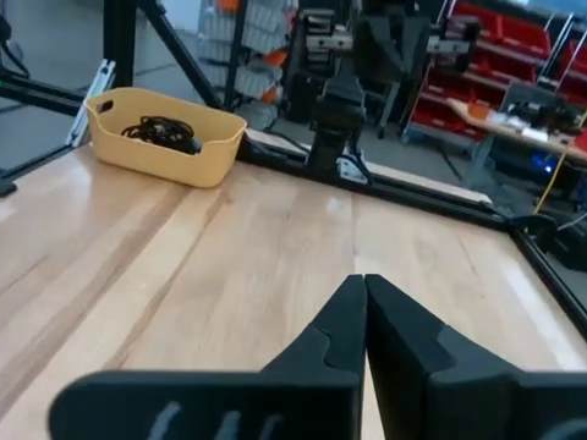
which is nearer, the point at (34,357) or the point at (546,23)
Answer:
the point at (34,357)
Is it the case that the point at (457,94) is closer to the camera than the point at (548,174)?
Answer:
no
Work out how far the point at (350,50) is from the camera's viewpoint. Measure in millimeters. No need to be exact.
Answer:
401 mm
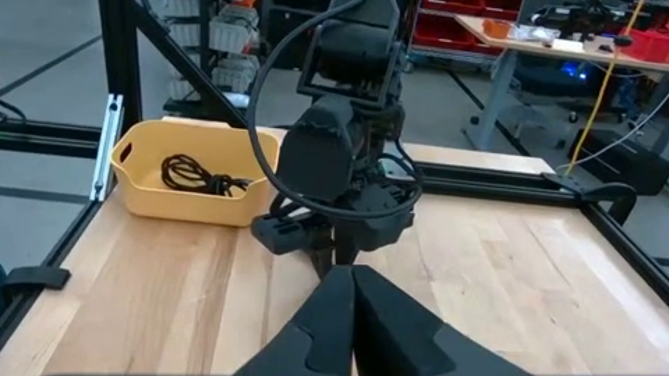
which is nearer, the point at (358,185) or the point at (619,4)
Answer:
the point at (358,185)
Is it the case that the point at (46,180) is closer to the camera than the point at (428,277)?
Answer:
no
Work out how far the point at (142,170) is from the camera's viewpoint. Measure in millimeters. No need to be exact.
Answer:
583 mm
